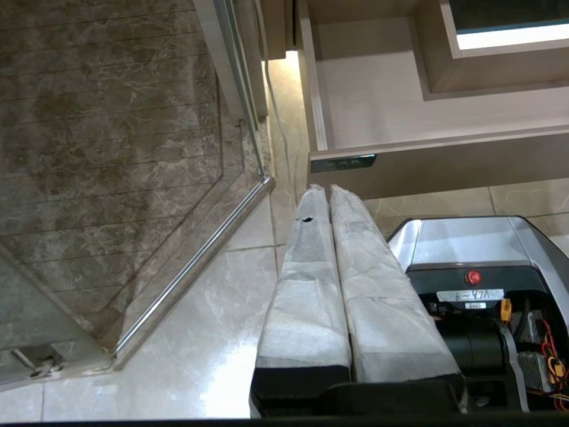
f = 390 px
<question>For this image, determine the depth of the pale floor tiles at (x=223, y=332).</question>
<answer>about 0.911 m</answer>
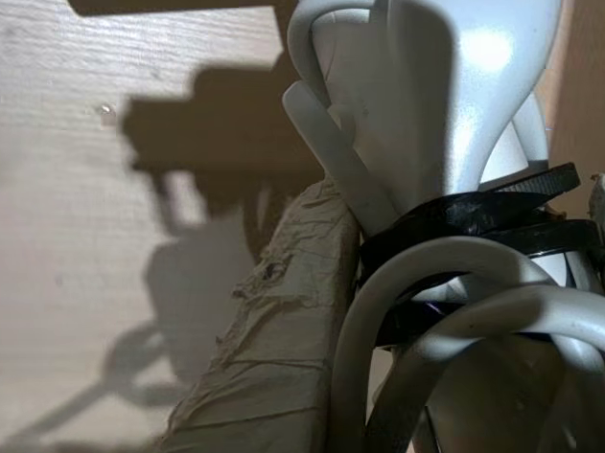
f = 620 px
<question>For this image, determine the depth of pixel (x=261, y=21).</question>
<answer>about 0.186 m</answer>
